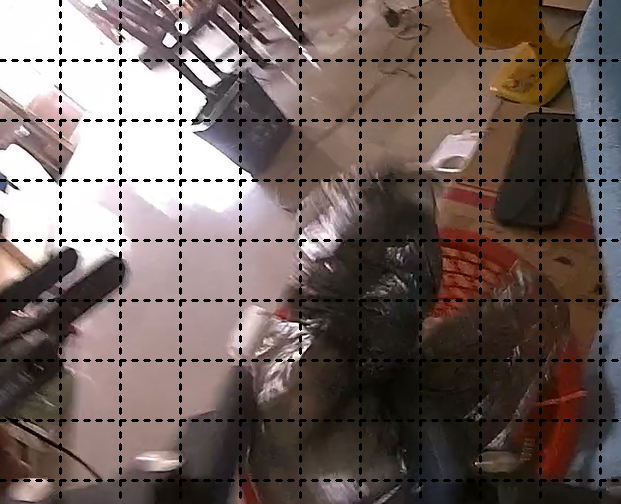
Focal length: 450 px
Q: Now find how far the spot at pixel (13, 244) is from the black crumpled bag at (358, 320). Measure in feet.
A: 11.2 ft
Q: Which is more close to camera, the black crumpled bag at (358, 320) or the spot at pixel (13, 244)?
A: the black crumpled bag at (358, 320)
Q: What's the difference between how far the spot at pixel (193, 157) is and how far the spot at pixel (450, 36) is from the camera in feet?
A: 2.6 ft
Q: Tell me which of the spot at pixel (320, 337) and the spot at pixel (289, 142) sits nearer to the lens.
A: the spot at pixel (320, 337)
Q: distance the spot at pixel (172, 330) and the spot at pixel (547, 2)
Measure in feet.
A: 5.4 ft
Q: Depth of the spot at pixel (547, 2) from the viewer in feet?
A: 3.4 ft
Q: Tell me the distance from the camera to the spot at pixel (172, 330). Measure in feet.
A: 4.9 ft
